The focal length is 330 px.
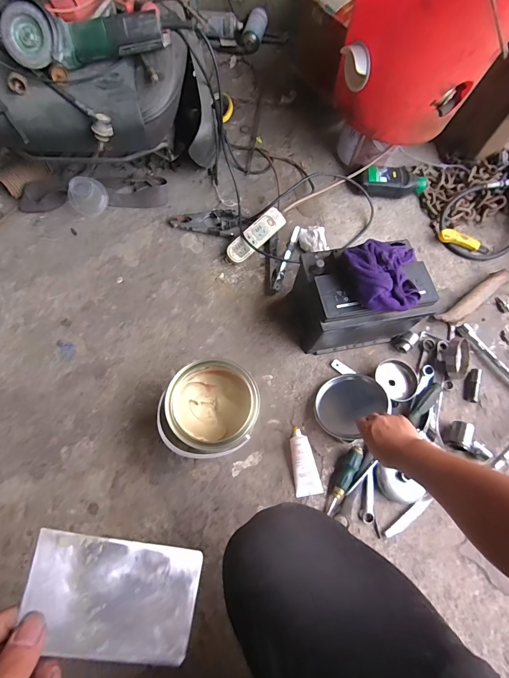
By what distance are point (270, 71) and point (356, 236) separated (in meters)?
0.70

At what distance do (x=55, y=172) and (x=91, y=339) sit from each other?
519mm

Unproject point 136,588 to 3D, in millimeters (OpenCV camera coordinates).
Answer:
(-98, 207, 278)

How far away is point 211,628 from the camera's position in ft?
1.87

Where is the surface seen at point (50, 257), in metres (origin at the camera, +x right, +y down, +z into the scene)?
(-0.509, -0.203, 0.837)

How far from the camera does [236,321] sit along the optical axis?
0.79 m

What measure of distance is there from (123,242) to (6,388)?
42.9 cm

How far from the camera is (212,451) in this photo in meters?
0.55

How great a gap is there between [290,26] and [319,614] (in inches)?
63.43

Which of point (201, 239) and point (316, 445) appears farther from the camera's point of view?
point (201, 239)

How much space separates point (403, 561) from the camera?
2.055 feet

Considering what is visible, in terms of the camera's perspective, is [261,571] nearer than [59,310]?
Yes

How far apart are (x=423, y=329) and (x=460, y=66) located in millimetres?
523

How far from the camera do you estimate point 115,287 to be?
0.82 meters

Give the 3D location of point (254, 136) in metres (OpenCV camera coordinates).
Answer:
(0.001, -0.615, 1.013)

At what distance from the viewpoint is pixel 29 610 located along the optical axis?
245 millimetres

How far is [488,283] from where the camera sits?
82.3 centimetres

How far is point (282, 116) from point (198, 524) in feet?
3.71

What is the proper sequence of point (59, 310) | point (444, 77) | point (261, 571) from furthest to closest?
point (59, 310) → point (444, 77) → point (261, 571)

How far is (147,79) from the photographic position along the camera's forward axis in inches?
25.64

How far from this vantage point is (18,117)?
0.64 m

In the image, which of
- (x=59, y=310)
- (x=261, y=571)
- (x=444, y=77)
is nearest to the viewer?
(x=261, y=571)

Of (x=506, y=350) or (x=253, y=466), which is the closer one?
(x=253, y=466)
